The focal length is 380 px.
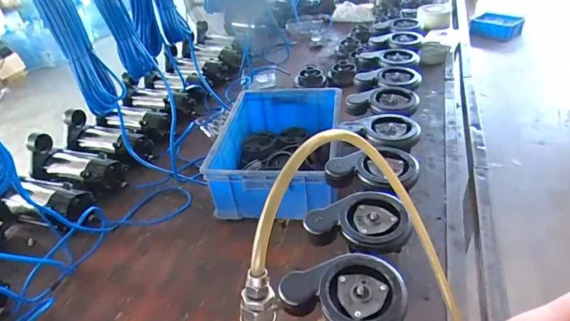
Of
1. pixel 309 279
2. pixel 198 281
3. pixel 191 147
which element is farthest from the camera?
pixel 191 147

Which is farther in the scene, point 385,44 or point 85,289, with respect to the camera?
point 385,44

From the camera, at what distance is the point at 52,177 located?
1.032 m

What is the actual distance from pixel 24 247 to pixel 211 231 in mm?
460

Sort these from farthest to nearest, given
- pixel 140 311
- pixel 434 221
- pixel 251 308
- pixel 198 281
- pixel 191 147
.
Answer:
1. pixel 191 147
2. pixel 434 221
3. pixel 198 281
4. pixel 140 311
5. pixel 251 308

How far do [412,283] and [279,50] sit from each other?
1.295m

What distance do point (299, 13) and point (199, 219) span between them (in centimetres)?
150.1

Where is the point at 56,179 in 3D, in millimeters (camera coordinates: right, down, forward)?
(-613, 51, 1034)

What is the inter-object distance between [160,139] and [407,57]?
794 millimetres

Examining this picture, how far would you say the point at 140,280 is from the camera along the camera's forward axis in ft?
2.535

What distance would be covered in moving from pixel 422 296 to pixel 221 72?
1.169 m

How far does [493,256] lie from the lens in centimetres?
76.3

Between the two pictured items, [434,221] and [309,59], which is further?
[309,59]

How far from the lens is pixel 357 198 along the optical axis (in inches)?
26.01

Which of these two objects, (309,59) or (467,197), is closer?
(467,197)

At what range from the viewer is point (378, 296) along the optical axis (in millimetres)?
511

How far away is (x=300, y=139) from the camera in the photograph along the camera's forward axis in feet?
3.650

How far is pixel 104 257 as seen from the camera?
2.776 ft

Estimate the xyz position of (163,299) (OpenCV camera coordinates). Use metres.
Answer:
(-0.223, 0.255, 0.706)

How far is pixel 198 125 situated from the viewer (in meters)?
1.250

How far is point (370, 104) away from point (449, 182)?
288 millimetres

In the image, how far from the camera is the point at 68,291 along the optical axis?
2.572 feet

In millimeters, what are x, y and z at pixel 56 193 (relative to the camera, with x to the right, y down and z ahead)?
(-558, 81, 942)
